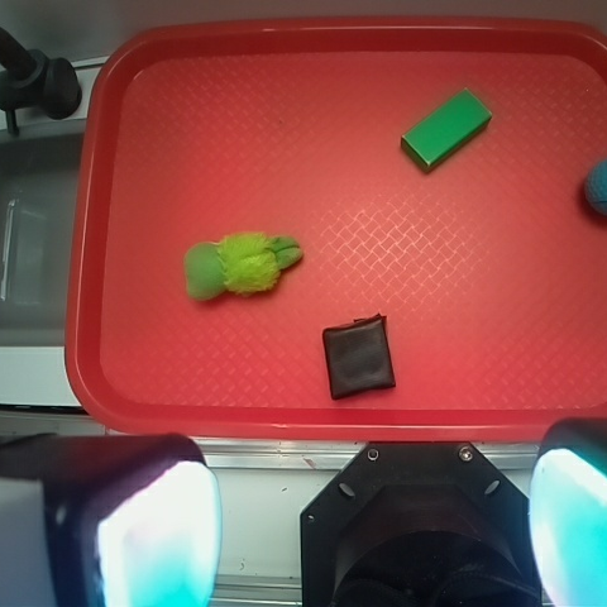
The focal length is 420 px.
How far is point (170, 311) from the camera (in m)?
0.30
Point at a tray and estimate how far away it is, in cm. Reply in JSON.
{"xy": [507, 329], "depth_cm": 29.5}
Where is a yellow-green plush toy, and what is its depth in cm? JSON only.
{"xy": [238, 267], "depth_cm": 28.4}
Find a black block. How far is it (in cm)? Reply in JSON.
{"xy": [357, 354], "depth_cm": 27.8}
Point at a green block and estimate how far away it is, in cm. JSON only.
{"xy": [445, 130], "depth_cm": 30.0}
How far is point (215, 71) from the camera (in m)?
0.32
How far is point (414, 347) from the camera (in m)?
0.30
